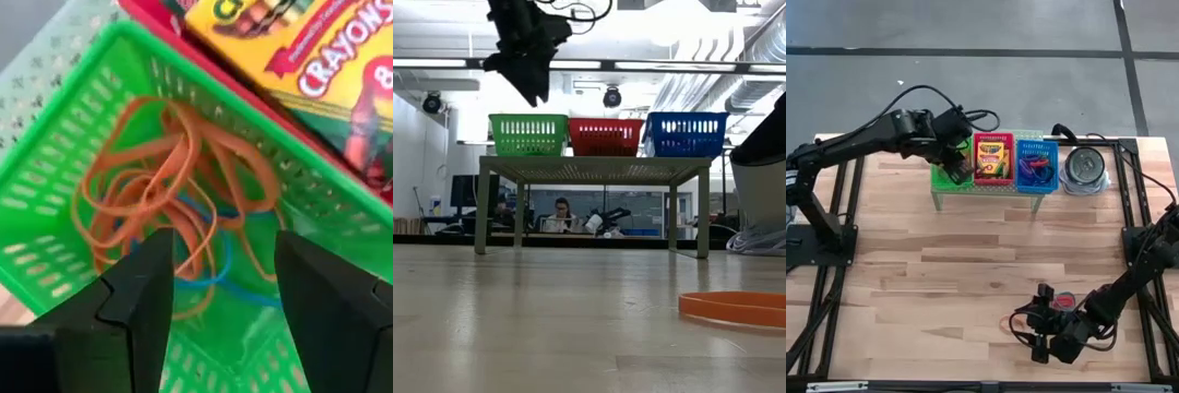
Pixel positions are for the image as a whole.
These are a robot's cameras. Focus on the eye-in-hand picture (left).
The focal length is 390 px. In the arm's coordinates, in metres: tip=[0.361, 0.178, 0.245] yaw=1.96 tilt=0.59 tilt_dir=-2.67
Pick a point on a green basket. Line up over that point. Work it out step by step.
Green basket: at (54, 207)
Where the gripper would land: (221, 264)
Error right in the picture ≈ -0.083 m
Error up in the picture ≈ 0.029 m
Picture right, in the arm's axes = (cos(yaw), sin(yaw)) = (cos(1.96), sin(1.96)) = (-0.379, 0.925)
Picture up, in the arm's axes = (-sin(yaw), cos(yaw)) = (-0.925, -0.379)
Move = error right × picture right + error up × picture up = -0.083 × (-0.379, 0.925) + 0.029 × (-0.925, -0.379) = (0.005, -0.088) m
Goal = tip + move = (0.361, 0.178) + (0.005, -0.088) = (0.366, 0.090) m
Length of the move = √(0.005² + (-0.088)²) = 0.088 m
Lined up before moving (within 0.02 m)? 0.088 ≥ 0.02, so no
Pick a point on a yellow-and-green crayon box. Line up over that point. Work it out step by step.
Yellow-and-green crayon box: at (332, 38)
Where the gripper would land: (221, 264)
Error right in the picture ≈ 0.045 m
Error up in the picture ≈ 0.086 m
Picture right, in the arm's axes = (cos(yaw), sin(yaw)) = (cos(1.96), sin(1.96)) = (-0.379, 0.925)
Picture up, in the arm's axes = (-sin(yaw), cos(yaw)) = (-0.925, -0.379)
Move = error right × picture right + error up × picture up = 0.045 × (-0.379, 0.925) + 0.086 × (-0.925, -0.379) = (-0.097, 0.009) m
Goal = tip + move = (0.361, 0.178) + (-0.097, 0.009) = (0.264, 0.187) m
Length of the move = √((-0.097)² + 0.009²) = 0.097 m
Lined up before moving (within 0.02 m)? 0.097 ≥ 0.02, so no
